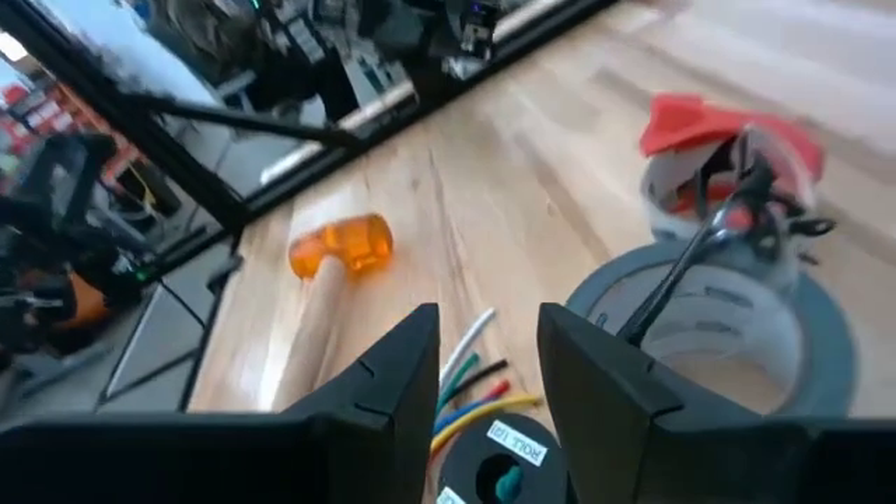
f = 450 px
To point right at the grey tape roll at (819,398), I need to shift 4 inches to the right and 2 inches down.
The distance separating the small black spool at (473,448) from the fingertips is 6 inches.
